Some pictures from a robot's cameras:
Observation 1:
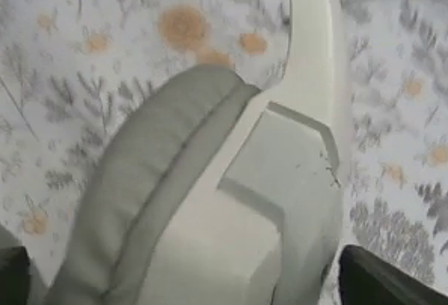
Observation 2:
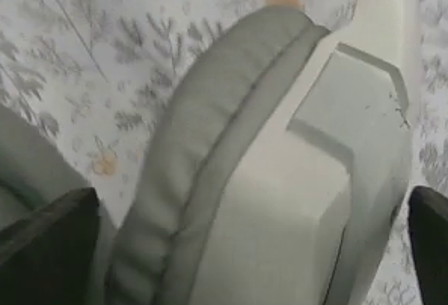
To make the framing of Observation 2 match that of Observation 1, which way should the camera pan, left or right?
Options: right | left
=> right
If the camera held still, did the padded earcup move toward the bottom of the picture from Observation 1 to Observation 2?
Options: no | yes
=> no
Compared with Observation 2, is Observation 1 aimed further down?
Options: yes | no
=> no
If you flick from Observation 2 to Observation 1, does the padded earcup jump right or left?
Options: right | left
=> left
